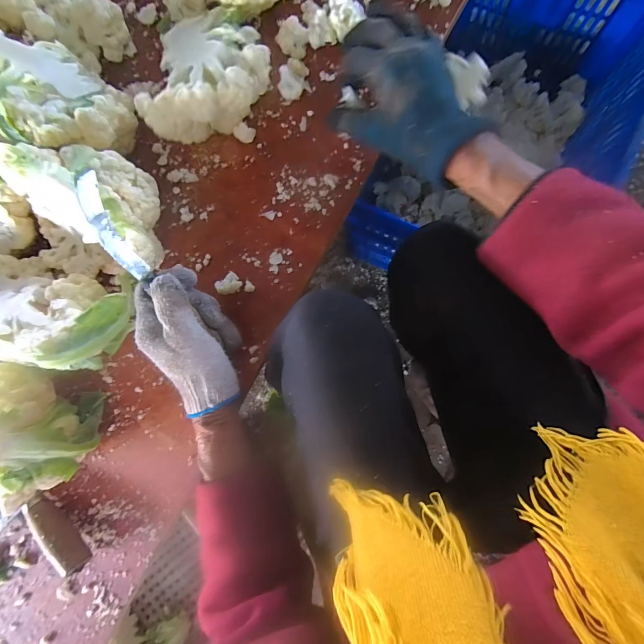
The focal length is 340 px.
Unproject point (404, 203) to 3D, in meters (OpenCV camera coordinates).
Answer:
(0.166, -0.234, 0.691)

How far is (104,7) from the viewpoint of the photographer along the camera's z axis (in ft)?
1.263

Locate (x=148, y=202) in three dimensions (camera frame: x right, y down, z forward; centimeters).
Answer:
(-17.1, -11.7, 34.8)

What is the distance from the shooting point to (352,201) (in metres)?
0.375

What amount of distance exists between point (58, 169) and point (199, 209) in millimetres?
126

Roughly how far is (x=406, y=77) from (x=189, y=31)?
0.763ft

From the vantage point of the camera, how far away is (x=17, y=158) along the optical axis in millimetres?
303

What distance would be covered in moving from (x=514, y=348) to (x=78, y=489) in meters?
0.497

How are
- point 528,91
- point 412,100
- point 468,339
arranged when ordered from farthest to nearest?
point 528,91, point 468,339, point 412,100

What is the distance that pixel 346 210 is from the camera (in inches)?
14.71

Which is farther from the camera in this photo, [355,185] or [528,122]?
[528,122]

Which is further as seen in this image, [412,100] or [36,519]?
[36,519]

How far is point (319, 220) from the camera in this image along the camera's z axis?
0.372 meters

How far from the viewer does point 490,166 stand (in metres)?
0.292

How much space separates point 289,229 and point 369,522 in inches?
11.47

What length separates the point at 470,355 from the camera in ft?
1.140

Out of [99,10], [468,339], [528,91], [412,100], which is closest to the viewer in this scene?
[412,100]

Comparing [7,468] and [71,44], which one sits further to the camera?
[71,44]

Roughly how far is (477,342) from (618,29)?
0.616 metres

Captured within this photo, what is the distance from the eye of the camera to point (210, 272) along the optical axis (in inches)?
15.17

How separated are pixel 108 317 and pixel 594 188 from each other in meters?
0.422

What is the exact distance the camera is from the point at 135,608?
2.339ft

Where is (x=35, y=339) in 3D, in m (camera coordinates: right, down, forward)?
(-0.246, 0.015, 0.301)
